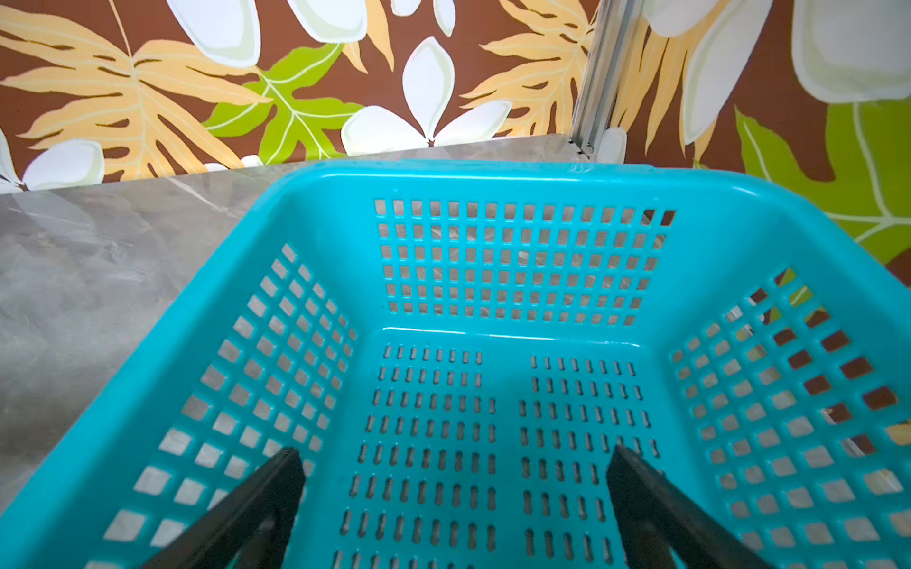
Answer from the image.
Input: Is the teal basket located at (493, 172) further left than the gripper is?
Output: no
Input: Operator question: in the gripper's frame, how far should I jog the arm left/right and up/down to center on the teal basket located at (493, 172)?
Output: right 1.9 centimeters and up 6.2 centimeters
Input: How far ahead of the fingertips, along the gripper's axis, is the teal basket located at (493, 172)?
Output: about 11.0 centimeters
